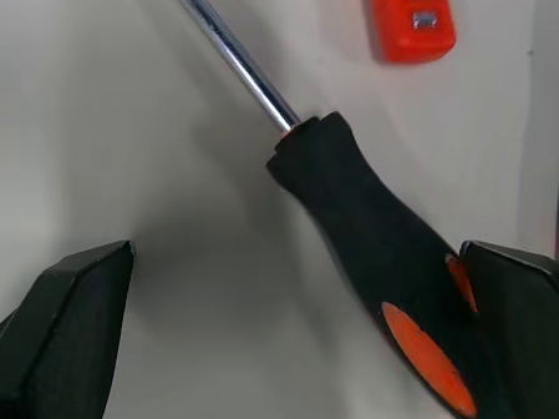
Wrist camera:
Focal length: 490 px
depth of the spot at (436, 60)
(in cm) Around 12.1 centimetres.
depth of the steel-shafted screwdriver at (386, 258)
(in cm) Around 10.2 centimetres.
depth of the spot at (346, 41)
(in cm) Around 11.4 centimetres.
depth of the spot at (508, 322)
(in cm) Around 8.4 centimetres.
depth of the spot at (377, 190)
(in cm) Around 10.3 centimetres.
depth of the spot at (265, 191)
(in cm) Around 10.7 centimetres.
